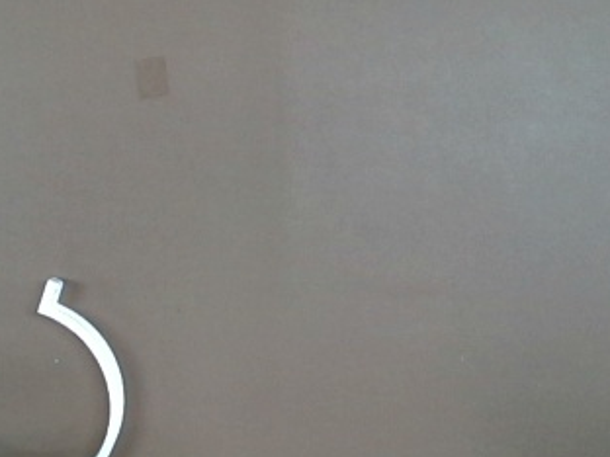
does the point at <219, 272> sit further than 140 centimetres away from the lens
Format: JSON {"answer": false}
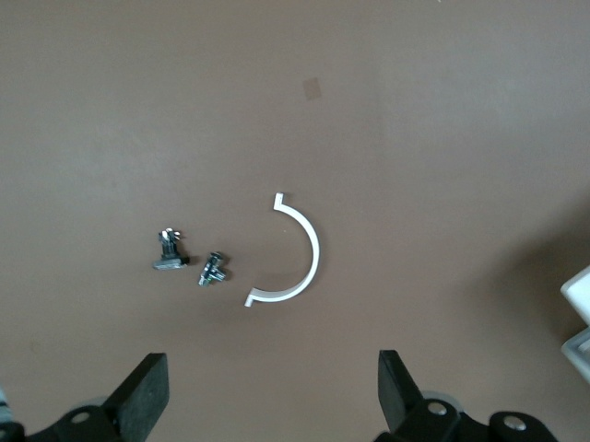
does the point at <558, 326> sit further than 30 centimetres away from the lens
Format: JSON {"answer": true}
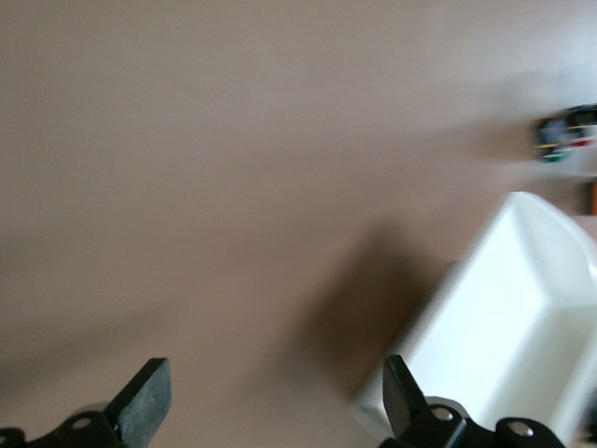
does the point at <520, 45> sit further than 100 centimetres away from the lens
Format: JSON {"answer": false}
